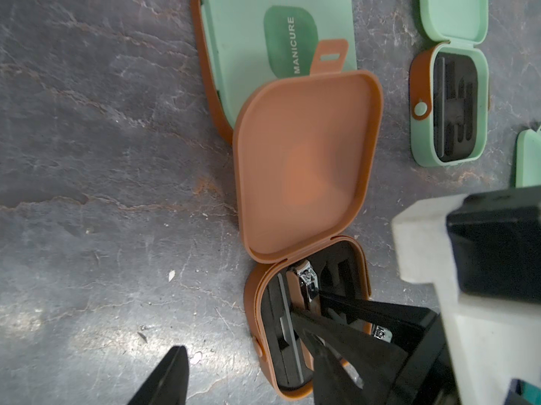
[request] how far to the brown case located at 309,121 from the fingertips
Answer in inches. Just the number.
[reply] 4.9
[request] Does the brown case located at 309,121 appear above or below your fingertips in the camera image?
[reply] above
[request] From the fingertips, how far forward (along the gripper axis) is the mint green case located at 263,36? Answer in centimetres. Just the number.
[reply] 11.5
